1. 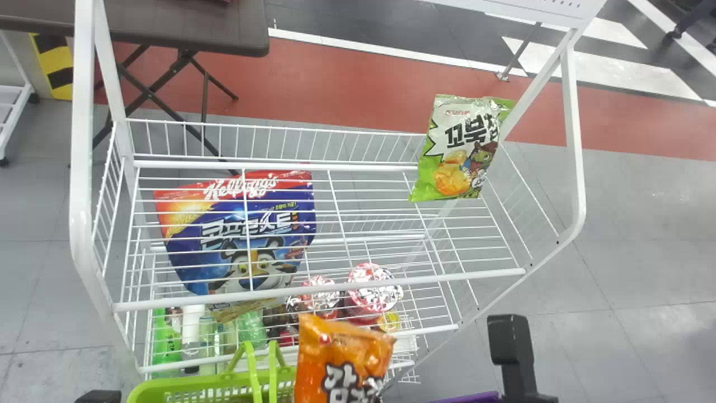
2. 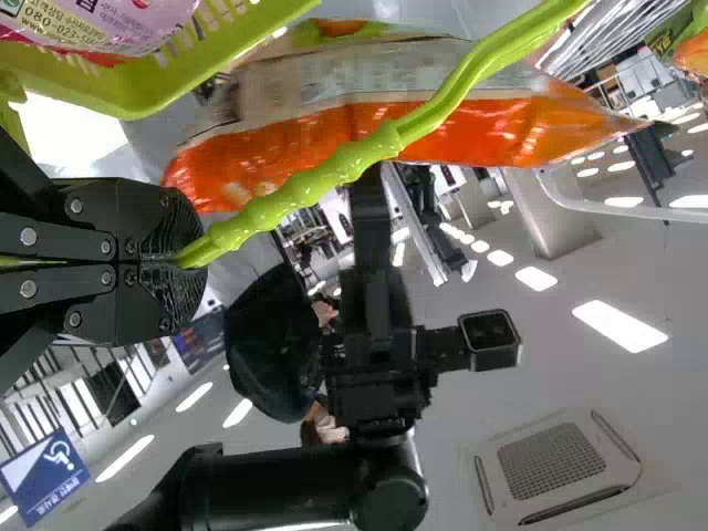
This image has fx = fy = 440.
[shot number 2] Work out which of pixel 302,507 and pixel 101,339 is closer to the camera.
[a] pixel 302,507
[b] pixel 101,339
[b]
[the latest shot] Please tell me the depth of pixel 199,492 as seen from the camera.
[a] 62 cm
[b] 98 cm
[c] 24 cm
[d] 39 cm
[d]
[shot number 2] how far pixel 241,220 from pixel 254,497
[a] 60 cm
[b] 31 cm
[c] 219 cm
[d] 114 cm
[b]
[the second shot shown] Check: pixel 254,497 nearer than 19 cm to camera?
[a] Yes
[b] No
[b]
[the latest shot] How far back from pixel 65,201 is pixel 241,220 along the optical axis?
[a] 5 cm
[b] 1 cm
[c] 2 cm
[a]
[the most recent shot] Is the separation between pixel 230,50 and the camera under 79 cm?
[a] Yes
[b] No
[a]
